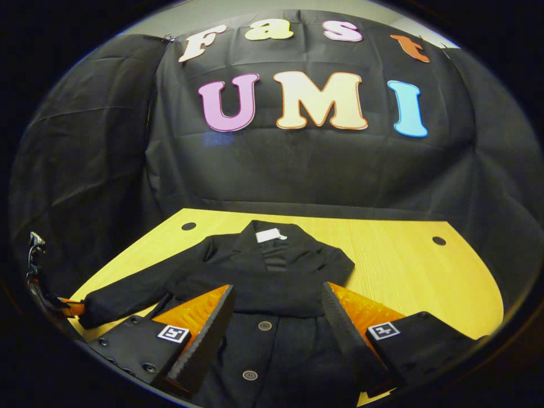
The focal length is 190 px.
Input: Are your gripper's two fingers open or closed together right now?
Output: Your gripper's fingers are open, with a gap between them.
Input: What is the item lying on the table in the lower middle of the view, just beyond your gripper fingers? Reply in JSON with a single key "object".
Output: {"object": "black buttoned garment"}
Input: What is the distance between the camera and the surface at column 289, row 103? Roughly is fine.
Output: about 0.65 m
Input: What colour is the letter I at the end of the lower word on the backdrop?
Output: Light blue
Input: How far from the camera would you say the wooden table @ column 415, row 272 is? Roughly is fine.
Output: about 0.31 m
